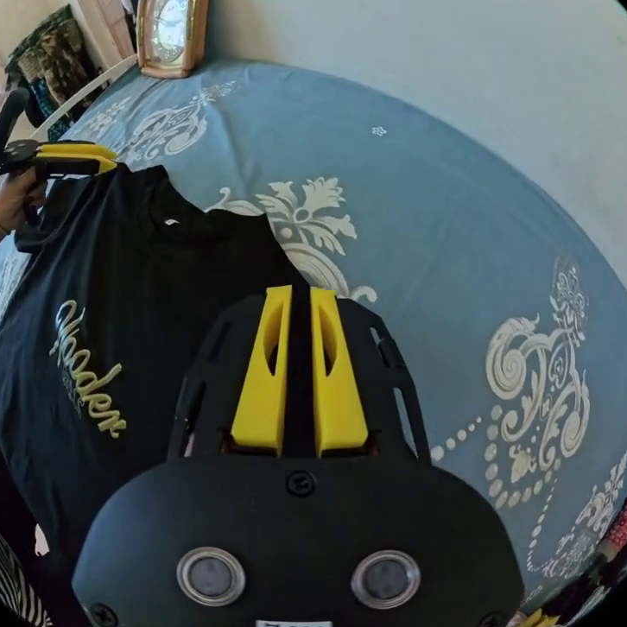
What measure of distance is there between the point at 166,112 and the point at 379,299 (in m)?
0.632

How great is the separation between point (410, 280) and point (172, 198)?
35.2 centimetres

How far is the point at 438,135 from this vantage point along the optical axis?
0.322 meters

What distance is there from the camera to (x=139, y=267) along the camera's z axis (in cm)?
27.1

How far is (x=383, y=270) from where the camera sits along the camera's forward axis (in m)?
0.269

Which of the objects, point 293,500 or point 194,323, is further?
point 194,323

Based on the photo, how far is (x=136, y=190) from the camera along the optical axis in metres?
0.305

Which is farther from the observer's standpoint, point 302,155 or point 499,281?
point 302,155

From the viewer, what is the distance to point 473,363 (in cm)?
23.9

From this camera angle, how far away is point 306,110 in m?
0.345

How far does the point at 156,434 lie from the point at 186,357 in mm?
100

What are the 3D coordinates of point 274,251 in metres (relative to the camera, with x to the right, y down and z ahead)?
(-0.045, -0.070, 0.266)

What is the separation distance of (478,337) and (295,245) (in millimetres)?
242

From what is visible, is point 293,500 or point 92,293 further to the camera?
point 92,293

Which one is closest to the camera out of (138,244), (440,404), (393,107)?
(440,404)

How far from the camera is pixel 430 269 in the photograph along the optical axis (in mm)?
267

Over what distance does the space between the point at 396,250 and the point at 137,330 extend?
0.331 metres

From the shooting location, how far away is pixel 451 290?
26.0 centimetres

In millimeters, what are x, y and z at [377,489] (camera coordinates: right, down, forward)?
(15, 40, 47)

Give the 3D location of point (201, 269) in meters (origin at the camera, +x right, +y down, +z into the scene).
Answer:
(-0.134, -0.052, 0.267)

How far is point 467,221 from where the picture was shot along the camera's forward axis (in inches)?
11.06

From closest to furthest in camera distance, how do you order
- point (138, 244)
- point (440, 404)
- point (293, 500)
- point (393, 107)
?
point (293, 500) < point (440, 404) < point (138, 244) < point (393, 107)

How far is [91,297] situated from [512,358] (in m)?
0.573
